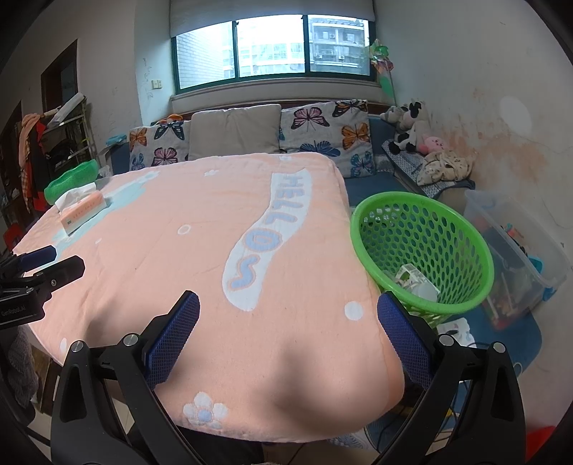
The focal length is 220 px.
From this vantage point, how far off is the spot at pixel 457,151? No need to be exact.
86 cm

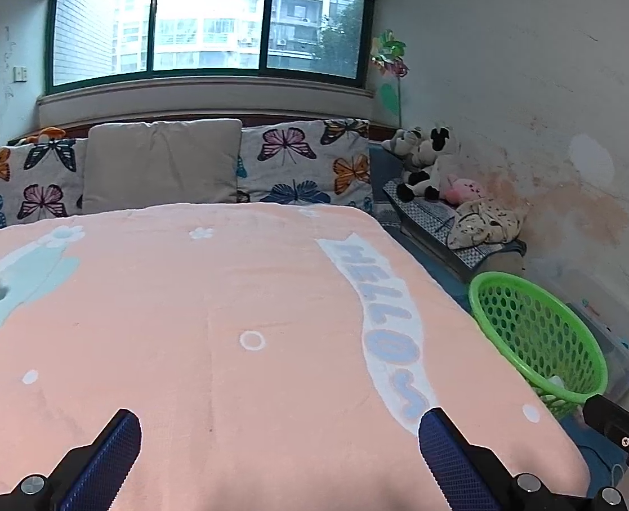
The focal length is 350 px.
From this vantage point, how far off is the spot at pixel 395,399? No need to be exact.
28 cm

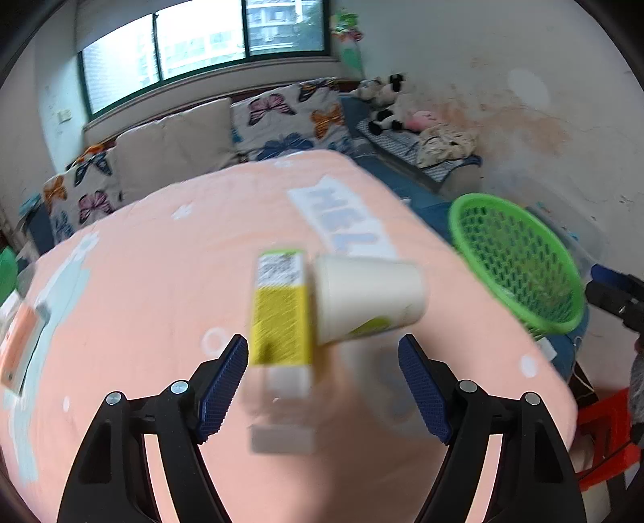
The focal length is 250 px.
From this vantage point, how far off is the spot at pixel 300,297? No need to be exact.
17 cm

